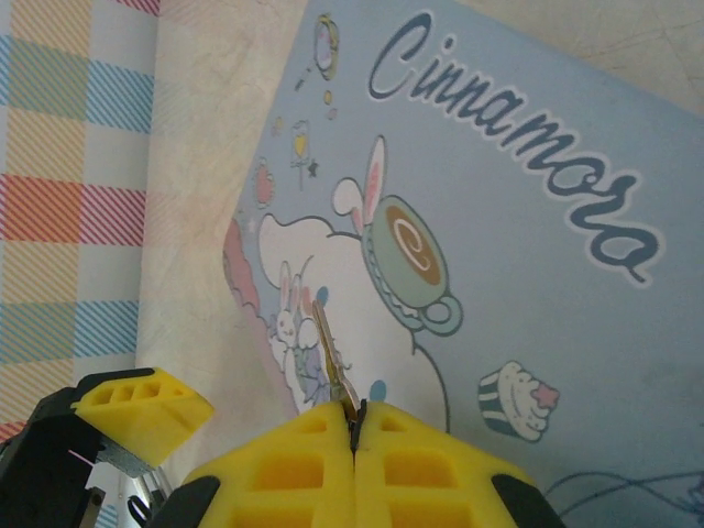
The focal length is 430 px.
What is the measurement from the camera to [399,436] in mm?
75

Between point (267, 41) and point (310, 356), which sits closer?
point (310, 356)

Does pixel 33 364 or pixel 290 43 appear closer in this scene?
pixel 290 43

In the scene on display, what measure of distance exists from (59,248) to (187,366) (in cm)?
32.2

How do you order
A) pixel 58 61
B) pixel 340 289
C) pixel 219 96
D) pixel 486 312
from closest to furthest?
pixel 486 312 < pixel 340 289 < pixel 219 96 < pixel 58 61

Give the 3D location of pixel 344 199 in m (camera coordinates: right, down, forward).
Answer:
(-0.001, -0.019, 0.124)

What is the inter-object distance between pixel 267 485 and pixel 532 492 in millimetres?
41

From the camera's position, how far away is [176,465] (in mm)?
479

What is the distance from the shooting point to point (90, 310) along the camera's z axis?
656 millimetres

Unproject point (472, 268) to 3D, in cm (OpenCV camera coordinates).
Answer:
(2.6, 0.1, 8.9)

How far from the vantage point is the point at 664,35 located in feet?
0.415

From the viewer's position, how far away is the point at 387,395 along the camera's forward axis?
0.109 metres

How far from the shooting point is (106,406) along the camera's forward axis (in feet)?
0.684

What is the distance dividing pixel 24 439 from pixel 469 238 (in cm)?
22.3

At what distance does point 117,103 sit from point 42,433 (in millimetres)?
571

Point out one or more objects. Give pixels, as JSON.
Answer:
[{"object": "key", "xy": [330, 358]}]

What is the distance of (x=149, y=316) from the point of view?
59.0 cm

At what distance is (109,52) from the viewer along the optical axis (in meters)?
0.622
